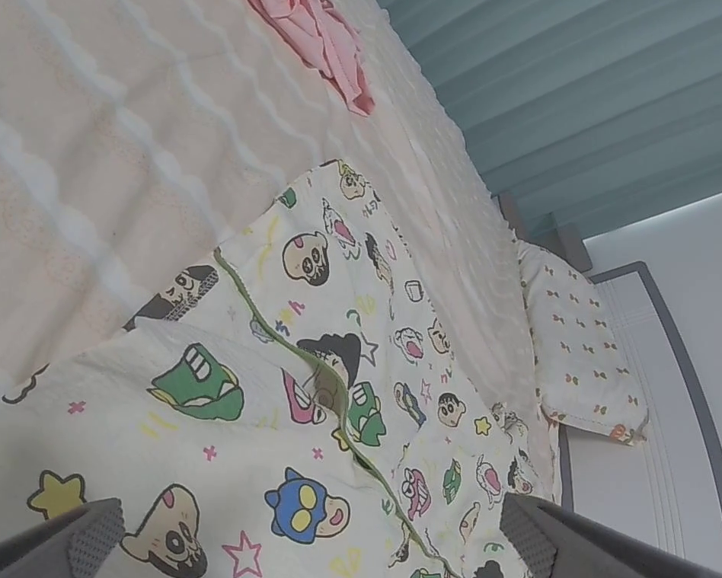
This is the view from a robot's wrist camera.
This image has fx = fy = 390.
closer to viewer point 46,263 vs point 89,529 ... point 89,529
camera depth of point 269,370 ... 214 mm
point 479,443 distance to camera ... 437 mm
